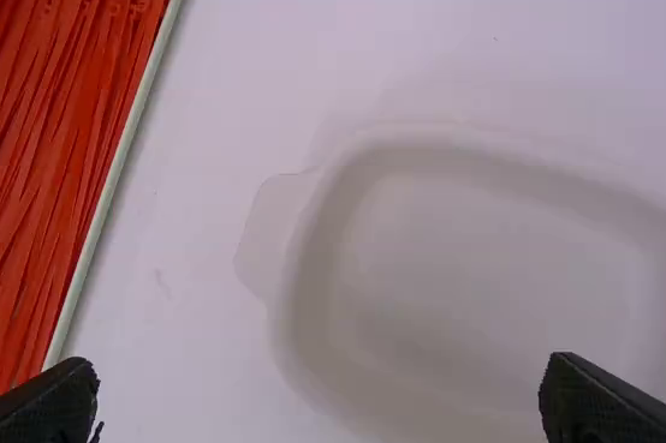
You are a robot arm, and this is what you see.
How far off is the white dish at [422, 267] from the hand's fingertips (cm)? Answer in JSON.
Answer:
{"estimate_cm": 15.9}
